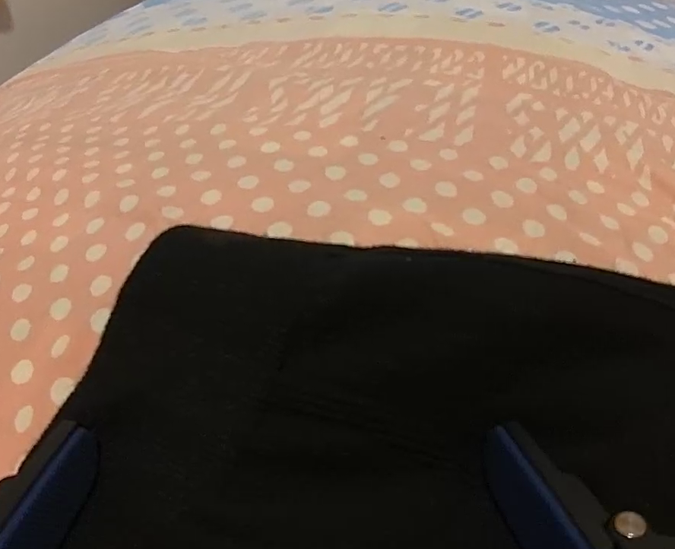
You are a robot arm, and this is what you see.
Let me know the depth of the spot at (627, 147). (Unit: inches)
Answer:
About 8.4 inches
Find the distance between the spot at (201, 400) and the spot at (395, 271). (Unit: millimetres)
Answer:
About 66 millimetres
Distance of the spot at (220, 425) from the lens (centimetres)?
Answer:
About 11.0 centimetres
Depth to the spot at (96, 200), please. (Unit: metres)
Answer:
About 0.196 metres
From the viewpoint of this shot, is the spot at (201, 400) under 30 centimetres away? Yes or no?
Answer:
Yes
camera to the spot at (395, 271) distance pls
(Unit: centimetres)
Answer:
About 13.9 centimetres
